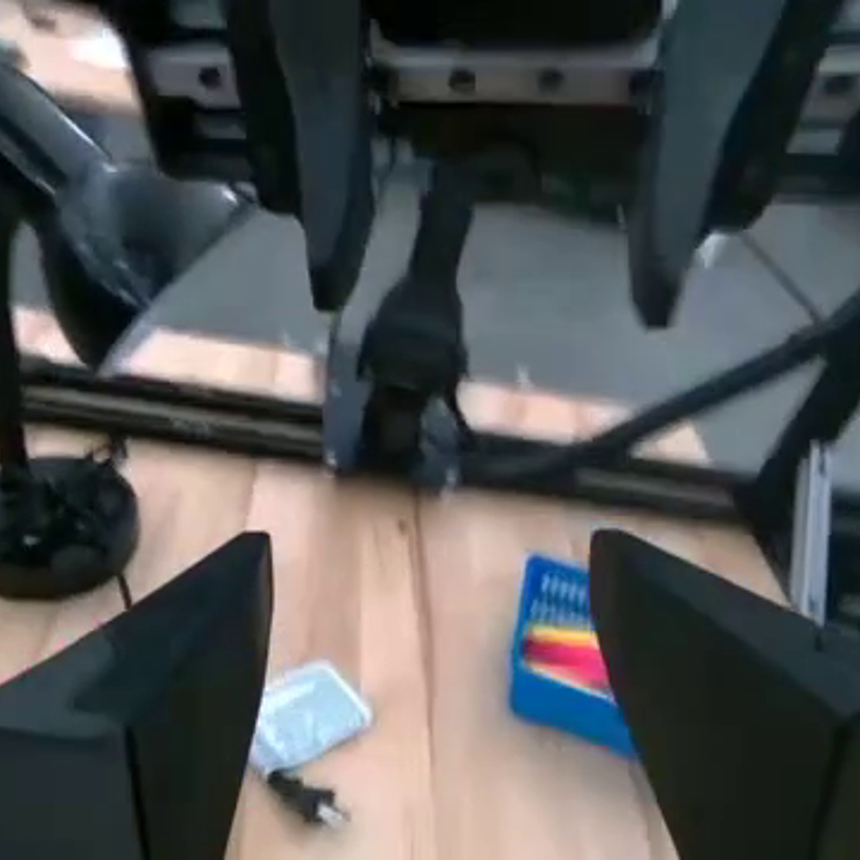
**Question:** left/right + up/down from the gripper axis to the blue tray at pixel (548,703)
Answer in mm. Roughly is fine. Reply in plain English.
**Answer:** The sideways and vertical offset from the gripper's axis to the blue tray at pixel (548,703) is 109 mm right and 286 mm down.

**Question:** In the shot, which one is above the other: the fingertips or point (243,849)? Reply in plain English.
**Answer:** The fingertips appear above point (243,849) in the shot.

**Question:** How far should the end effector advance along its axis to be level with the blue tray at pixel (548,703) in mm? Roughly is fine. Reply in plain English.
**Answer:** For the fingertips to be even with the blue tray at pixel (548,703), the arm must advance 325 mm.

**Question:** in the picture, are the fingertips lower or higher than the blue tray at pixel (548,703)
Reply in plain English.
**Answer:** The fingertips are higher in the picture.

